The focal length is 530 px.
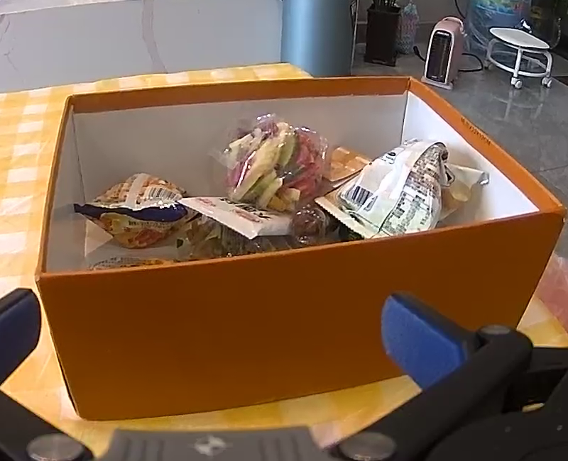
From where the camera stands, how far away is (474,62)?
2095 millimetres

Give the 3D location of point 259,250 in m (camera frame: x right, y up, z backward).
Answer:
(-0.017, -0.014, -0.384)

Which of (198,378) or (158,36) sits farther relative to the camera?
(158,36)

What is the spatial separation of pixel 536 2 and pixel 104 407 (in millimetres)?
2644

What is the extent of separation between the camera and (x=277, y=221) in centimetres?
39.4

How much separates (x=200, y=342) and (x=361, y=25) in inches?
75.70

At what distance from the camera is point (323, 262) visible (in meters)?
0.272

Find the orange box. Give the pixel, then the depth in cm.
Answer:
(293, 323), 28.9 cm

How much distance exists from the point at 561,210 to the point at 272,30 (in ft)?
5.238

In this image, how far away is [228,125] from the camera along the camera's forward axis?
429 mm

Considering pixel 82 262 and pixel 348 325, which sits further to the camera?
pixel 82 262

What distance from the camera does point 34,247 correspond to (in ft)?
1.332

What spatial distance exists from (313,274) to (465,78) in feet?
6.262

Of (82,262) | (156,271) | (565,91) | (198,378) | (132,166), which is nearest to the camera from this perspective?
(156,271)

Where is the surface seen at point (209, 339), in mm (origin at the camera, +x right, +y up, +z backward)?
(-39, -58, -278)

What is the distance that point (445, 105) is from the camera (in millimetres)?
412

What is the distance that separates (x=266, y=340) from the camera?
291 mm

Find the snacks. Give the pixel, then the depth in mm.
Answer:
[272, 195], 409 mm

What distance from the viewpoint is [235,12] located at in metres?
1.666
